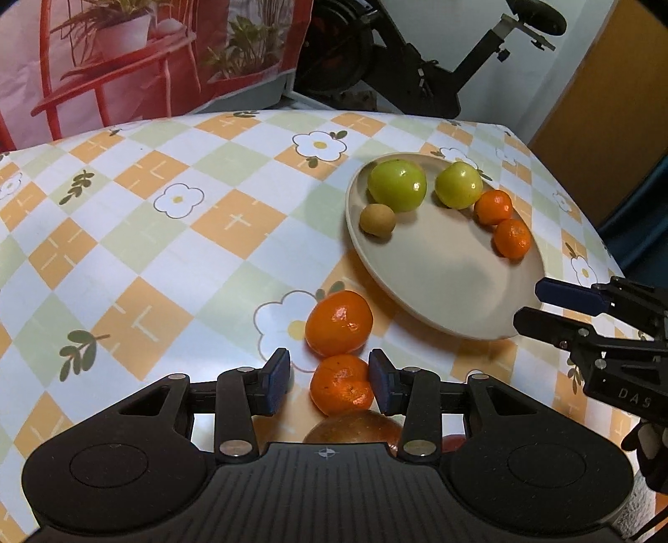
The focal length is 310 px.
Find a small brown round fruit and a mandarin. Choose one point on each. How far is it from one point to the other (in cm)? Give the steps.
Small brown round fruit: at (376, 217), depth: about 23.1 cm
Mandarin: at (339, 325), depth: about 17.6 cm
Gap in the image plane: about 7.9 cm
Depth gap = 23.1 - 17.6 = 5.5 cm
Total distance = sqrt(gap in the image plane^2 + depth gap^2) = sqrt(7.9^2 + 5.5^2) = 9.6 cm
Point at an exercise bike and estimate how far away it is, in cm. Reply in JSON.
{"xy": [339, 55], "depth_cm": 100.2}
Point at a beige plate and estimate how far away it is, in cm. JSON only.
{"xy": [439, 265], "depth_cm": 24.7}
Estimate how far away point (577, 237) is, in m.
0.338
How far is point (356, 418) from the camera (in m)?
0.133
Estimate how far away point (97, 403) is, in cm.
14.5
